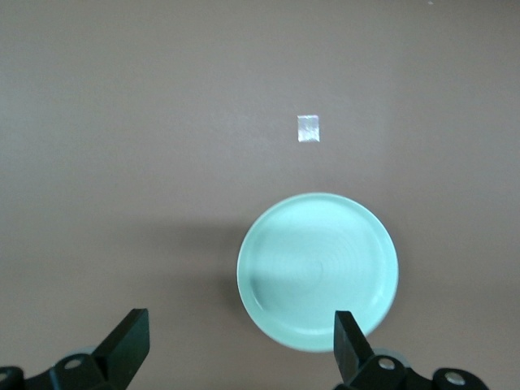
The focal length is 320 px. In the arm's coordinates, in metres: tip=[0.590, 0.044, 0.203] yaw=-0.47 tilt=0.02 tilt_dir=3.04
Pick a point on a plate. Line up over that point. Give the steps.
Plate: at (317, 256)
Where the gripper would land: (256, 235)
Error right in the image ≈ 0.070 m
Error up in the image ≈ -0.026 m
Image right, in the arm's axes = (cos(yaw), sin(yaw)) = (cos(-0.47), sin(-0.47)) = (0.892, -0.453)
Image up, in the arm's axes = (-sin(yaw), cos(yaw)) = (0.453, 0.892)
Move = error right × image right + error up × image up = 0.070 × (0.892, -0.453) + (-0.026) × (0.453, 0.892) = (0.051, -0.055) m
Target = tip + move = (0.590, 0.044) + (0.051, -0.055) = (0.641, -0.011) m
Length of the move = √(0.051² + (-0.055)²) = 0.075 m
Already lined up (within 0.02 m)? 0.075 ≥ 0.02, so no
